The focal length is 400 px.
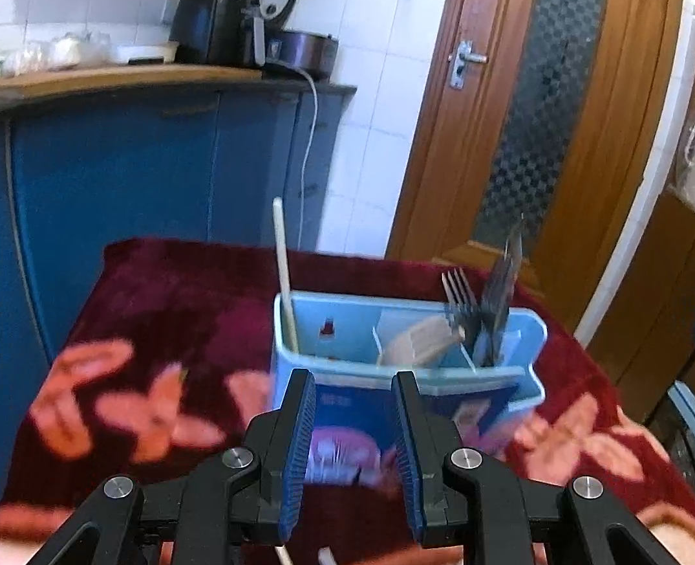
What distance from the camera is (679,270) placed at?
0.844 m

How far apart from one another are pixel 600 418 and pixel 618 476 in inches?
3.81

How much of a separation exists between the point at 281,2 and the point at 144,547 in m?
1.585

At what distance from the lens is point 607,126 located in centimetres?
111.5

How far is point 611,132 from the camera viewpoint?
111.9cm

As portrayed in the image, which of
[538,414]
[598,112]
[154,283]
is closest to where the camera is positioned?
[538,414]

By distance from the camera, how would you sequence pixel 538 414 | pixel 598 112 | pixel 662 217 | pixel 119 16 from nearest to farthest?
pixel 538 414 < pixel 119 16 < pixel 662 217 < pixel 598 112

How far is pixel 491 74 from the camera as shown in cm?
117.5

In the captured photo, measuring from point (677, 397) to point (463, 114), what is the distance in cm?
113.0

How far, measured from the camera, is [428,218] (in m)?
1.474

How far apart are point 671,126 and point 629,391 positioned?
954mm

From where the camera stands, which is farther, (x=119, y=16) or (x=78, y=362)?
(x=119, y=16)

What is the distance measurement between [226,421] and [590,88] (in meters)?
1.457

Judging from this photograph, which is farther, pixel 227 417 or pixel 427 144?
pixel 427 144

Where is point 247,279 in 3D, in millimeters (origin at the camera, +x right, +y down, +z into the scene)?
(-114, -3, 446)

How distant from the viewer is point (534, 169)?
128.3 cm

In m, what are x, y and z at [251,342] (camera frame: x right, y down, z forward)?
(-0.088, 0.054, 0.356)

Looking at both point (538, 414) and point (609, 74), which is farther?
point (609, 74)

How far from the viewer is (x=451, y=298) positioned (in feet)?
0.865

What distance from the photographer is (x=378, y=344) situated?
26.3 centimetres

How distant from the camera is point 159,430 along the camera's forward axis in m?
0.262

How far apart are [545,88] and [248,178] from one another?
103.4 centimetres

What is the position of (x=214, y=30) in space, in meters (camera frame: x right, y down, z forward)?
(-0.351, -0.657, 0.853)
